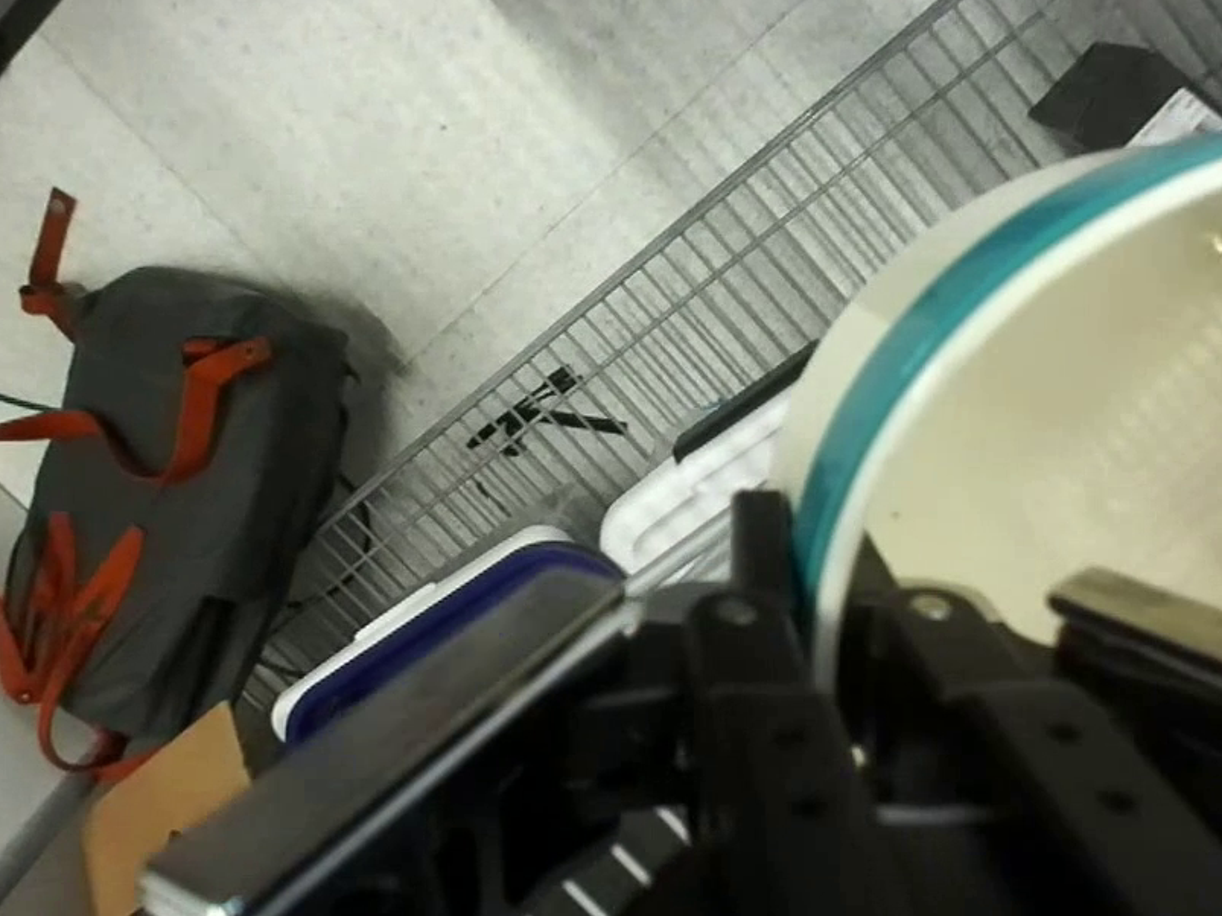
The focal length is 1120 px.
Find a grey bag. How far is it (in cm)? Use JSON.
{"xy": [216, 542], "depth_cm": 88.5}
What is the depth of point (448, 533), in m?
1.115
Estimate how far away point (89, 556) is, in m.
0.962
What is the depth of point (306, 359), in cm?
92.0
